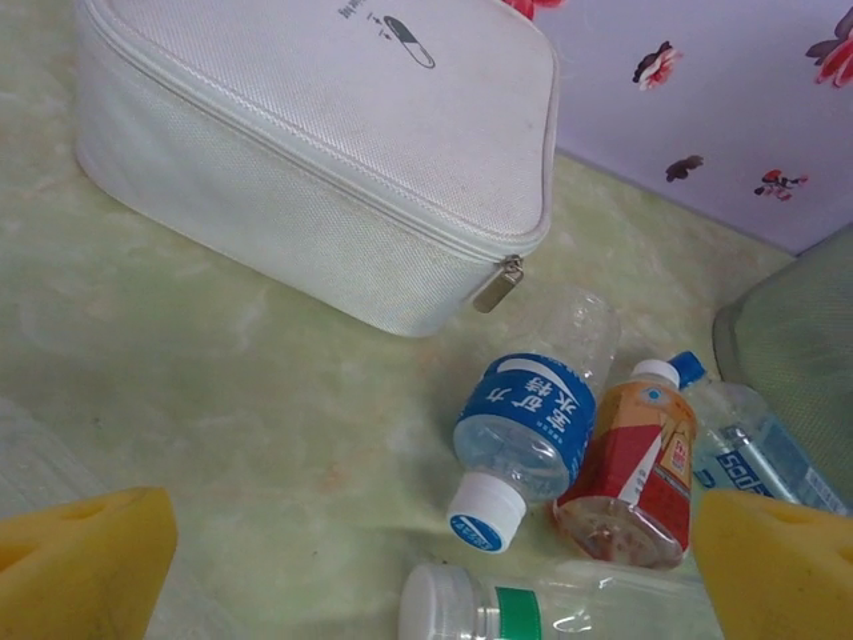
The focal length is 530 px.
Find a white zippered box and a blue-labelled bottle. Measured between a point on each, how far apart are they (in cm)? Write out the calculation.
White zippered box: at (356, 147), depth: about 22.4 cm
Blue-labelled bottle: at (523, 432), depth: about 23.5 cm
Offset in the image plane: about 14.4 cm
Depth offset = 23.5 - 22.4 = 1.1 cm
Straight-line distance = sqrt(offset in the image plane^2 + depth offset^2) = sqrt(14.4^2 + 1.1^2) = 14.4 cm
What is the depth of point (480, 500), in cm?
22.3
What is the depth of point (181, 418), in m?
0.22
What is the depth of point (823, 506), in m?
0.33
